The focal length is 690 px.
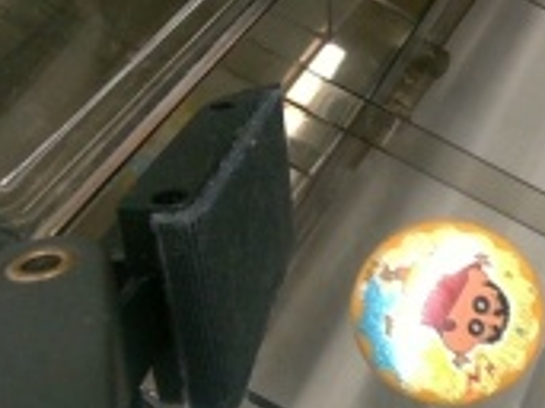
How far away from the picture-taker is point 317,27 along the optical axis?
251 millimetres

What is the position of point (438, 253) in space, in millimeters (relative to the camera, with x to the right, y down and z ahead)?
(38, 12, 158)

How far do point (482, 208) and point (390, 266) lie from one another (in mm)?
65

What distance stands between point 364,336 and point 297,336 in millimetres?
44

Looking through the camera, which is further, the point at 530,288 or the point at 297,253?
the point at 297,253

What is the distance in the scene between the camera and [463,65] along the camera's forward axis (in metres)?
0.237

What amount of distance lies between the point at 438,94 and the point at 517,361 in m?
0.115

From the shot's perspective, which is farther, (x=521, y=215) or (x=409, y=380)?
(x=521, y=215)

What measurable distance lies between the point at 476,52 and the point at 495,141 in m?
0.039

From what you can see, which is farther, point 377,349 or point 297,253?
point 297,253

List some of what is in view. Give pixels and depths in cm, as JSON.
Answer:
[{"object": "round cartoon badge", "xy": [450, 307], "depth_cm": 15.1}]

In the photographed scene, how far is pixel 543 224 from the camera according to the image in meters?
0.205

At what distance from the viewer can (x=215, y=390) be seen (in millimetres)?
86

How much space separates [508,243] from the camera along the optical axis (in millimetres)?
158

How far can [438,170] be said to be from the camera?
21.7 centimetres

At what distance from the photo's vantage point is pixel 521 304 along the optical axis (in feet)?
0.489

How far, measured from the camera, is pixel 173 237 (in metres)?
0.078

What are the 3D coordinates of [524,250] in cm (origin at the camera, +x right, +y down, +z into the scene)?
(7.7, 1.4, 20.2)
